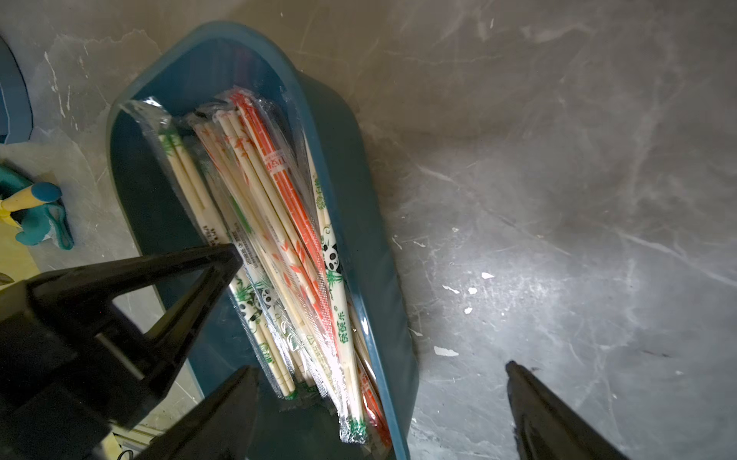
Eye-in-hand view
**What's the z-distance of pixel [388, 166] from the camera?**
16.0 centimetres.

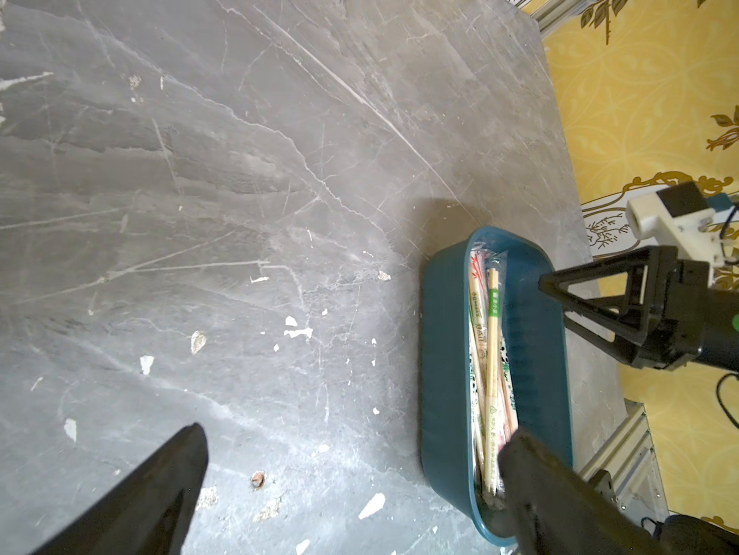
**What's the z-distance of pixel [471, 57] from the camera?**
45.0 centimetres.

